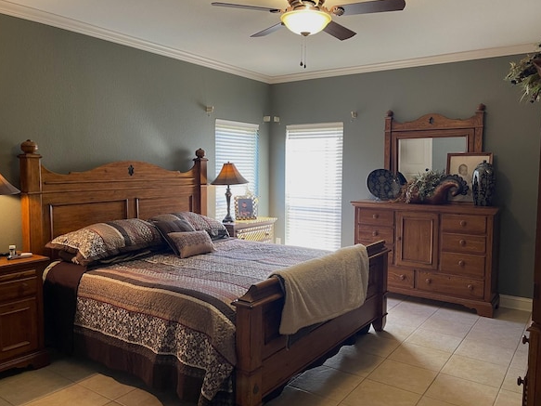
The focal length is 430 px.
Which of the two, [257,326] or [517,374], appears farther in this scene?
[517,374]

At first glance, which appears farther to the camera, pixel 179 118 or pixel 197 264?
pixel 179 118

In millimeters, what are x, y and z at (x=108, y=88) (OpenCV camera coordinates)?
(-1523, -1071, 4070)

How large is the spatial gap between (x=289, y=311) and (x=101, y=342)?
1378 millimetres

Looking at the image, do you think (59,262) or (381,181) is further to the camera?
(381,181)

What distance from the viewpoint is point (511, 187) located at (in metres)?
4.46

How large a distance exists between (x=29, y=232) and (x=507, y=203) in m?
4.50

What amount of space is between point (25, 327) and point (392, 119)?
4221 millimetres

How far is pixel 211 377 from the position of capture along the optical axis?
2271 millimetres

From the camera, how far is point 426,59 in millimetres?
4801

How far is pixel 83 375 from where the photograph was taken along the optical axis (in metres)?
3.06

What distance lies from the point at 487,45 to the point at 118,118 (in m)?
3.72

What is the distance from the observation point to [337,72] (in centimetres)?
546

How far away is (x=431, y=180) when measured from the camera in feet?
15.4

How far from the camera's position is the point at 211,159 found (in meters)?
5.22

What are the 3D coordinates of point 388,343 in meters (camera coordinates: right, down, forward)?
(0.99, 1.17, 3.62)

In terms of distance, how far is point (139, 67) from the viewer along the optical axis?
4.33m

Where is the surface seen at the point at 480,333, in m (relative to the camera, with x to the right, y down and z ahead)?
(1.87, 1.16, 3.85)

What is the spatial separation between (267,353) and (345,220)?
337cm

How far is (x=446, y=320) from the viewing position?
4.17m

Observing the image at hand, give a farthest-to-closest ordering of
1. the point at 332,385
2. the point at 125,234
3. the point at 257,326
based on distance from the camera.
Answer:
the point at 125,234 → the point at 332,385 → the point at 257,326

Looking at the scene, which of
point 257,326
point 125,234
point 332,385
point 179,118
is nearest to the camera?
point 257,326

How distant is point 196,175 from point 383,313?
2.48 metres
